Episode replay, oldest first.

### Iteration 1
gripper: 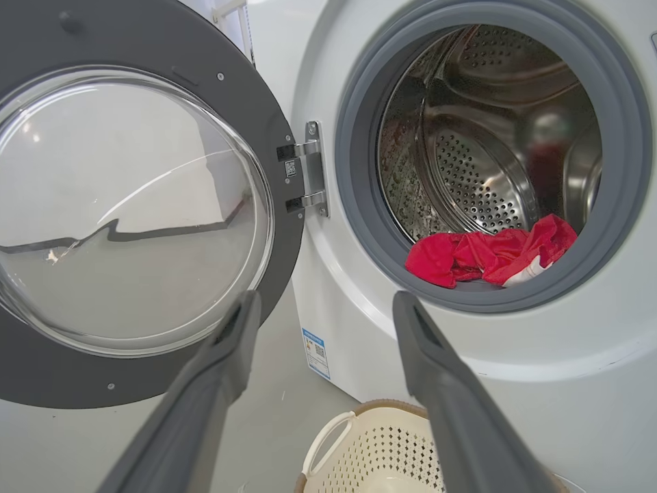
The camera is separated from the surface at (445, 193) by 720 millimetres.
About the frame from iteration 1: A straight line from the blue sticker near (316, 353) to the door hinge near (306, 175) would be 373 millimetres long.
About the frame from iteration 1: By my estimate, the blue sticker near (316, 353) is 677 millimetres from the camera.

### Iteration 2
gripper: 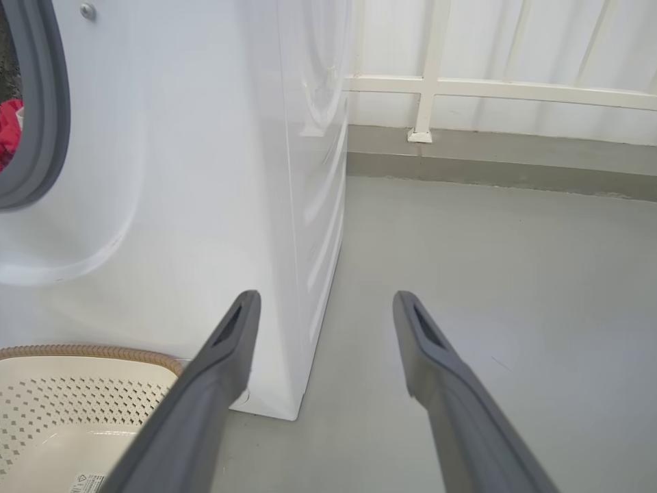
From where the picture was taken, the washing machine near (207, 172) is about 192 millimetres away.
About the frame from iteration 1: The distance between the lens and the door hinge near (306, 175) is 485 millimetres.
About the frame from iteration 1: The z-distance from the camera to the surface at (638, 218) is 265 millimetres.

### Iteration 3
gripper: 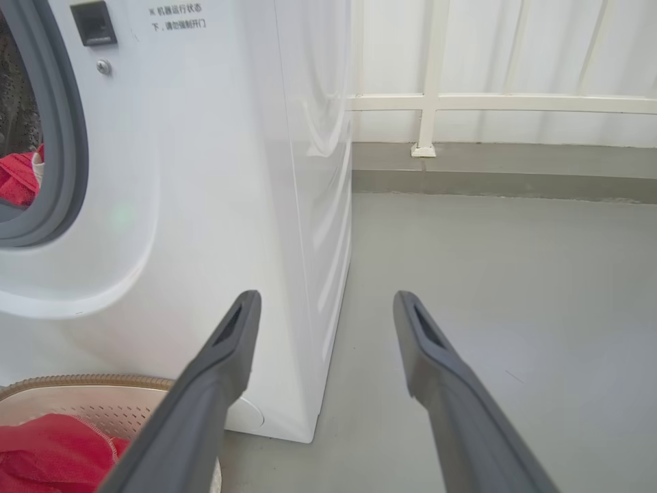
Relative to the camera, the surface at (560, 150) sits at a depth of 969 millimetres.
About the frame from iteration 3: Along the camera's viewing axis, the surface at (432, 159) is 961 millimetres out.
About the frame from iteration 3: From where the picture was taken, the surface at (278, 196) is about 203 millimetres away.
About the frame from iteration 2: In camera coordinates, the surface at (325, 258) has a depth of 468 millimetres.
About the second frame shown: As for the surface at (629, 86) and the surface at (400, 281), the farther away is the surface at (629, 86).
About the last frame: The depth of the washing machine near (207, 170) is 189 millimetres.
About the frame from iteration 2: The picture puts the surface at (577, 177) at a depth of 859 millimetres.
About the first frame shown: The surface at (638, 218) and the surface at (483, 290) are 158 millimetres apart.
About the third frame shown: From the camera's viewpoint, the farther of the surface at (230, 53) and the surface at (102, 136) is the surface at (102, 136).
